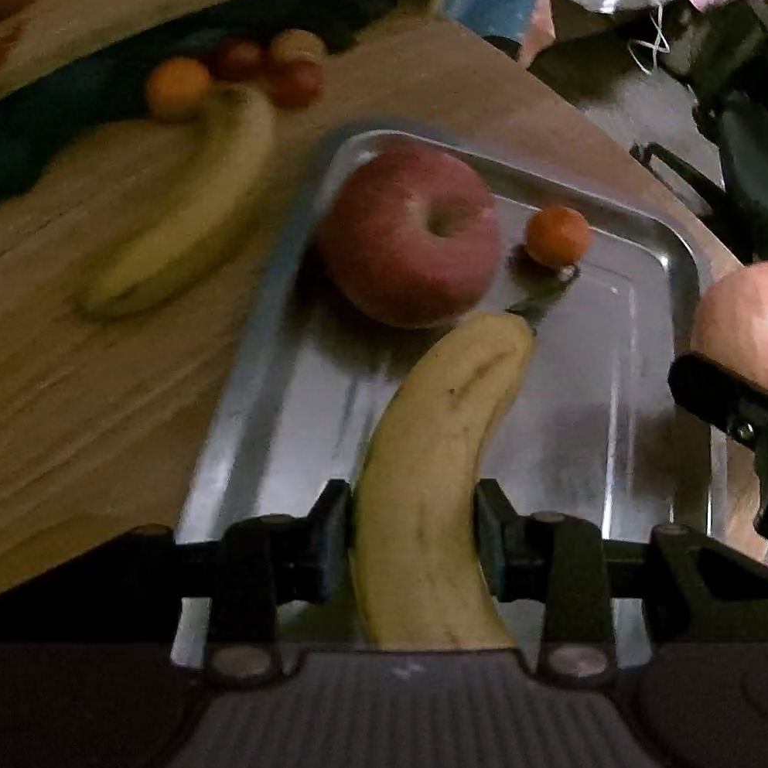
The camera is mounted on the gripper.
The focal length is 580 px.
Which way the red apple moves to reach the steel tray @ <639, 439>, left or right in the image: right.
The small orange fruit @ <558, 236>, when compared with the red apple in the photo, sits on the right.
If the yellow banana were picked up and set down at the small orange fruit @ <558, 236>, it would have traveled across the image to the right.
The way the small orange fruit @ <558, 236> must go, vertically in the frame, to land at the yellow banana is down.
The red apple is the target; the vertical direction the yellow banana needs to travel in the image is up.
